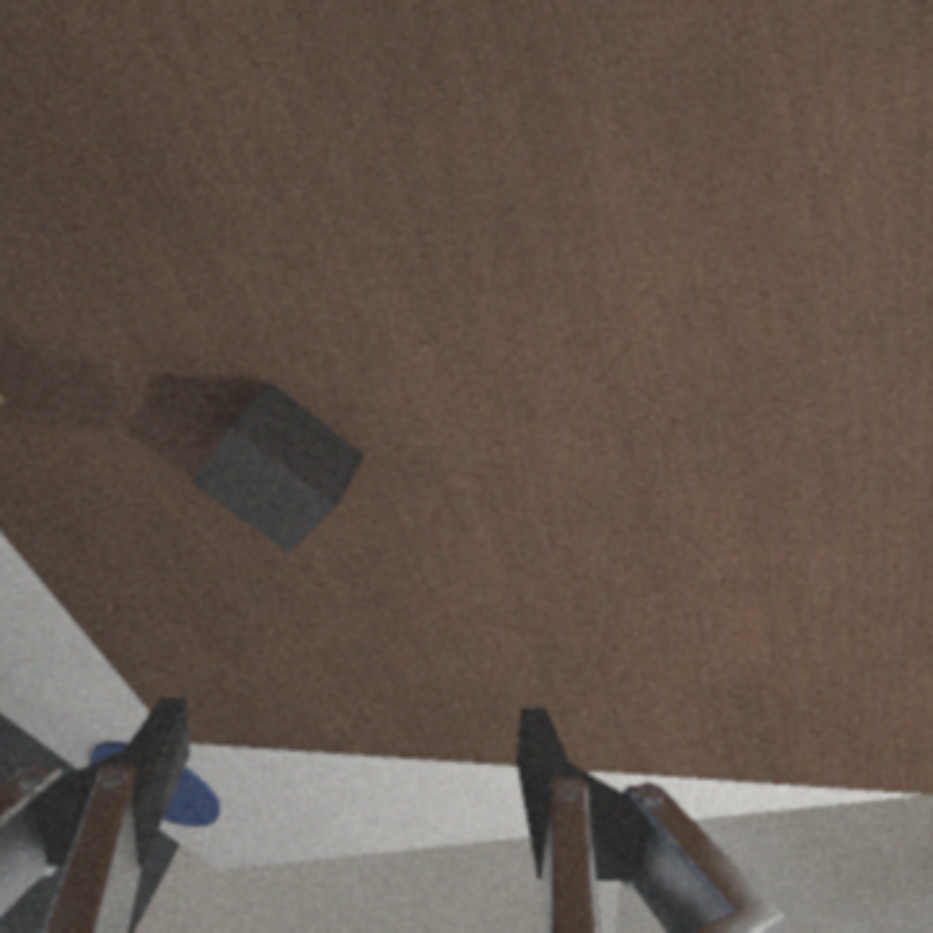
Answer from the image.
Operator question: how far should I jog the arm left/right and up/down to center on the surface at [840, 527]? In centimetres, please. Return JSON. Use signs: + is right and down.
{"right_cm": 15.7, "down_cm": -0.9}
how much distance between gripper fingers and the block at [278, 467]
In centimetres, please. Return JSON.
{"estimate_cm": 11.9}
Based on the wrist camera, what up or down move of the end effector aligns it with the surface at [758, 789]? In centimetres, please. Return JSON. Count down as positive.
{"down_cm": 14.9}
